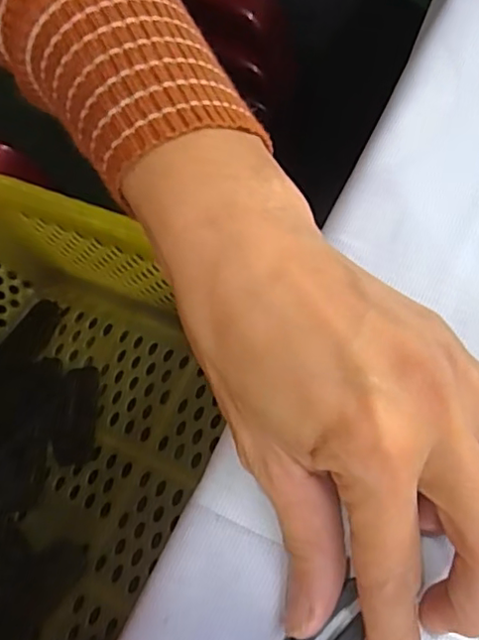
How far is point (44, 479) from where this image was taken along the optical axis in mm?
384

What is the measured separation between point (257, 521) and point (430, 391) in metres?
0.080

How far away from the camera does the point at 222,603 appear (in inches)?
7.32

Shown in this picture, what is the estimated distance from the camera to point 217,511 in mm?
195

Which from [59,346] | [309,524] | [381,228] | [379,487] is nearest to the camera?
[379,487]

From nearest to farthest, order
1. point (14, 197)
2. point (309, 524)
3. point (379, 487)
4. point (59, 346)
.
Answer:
1. point (379, 487)
2. point (309, 524)
3. point (14, 197)
4. point (59, 346)

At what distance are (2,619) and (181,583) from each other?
0.220 metres

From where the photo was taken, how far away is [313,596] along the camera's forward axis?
17.0cm

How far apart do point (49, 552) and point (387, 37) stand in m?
0.462

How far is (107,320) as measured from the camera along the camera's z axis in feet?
1.353

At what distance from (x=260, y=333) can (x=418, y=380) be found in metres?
0.042

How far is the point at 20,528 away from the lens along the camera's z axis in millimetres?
376

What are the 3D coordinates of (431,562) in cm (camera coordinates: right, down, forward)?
(6.1, 7.6, 18.2)

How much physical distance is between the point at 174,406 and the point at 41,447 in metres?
0.089

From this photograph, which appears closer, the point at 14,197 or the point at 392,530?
the point at 392,530

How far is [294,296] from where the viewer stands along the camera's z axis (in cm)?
15.7

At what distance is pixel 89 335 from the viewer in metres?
0.410

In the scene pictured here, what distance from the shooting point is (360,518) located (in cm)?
14.7

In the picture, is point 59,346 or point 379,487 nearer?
point 379,487

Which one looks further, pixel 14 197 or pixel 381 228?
pixel 14 197

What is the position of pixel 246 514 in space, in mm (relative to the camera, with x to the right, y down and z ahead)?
(4, 62, 194)

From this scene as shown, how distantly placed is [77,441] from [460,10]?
324 mm

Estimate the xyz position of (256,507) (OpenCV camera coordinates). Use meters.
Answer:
(0.007, 0.060, 0.194)
